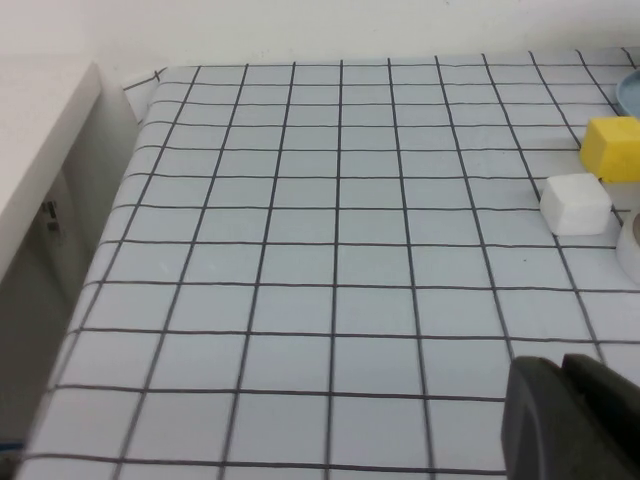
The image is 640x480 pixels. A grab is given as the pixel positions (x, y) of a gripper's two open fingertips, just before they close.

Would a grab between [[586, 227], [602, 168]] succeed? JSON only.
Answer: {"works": false, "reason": "finger_hits_object"}

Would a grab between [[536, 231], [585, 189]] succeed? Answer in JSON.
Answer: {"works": true}

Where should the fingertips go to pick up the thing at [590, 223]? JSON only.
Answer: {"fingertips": [[514, 216], [624, 210]]}

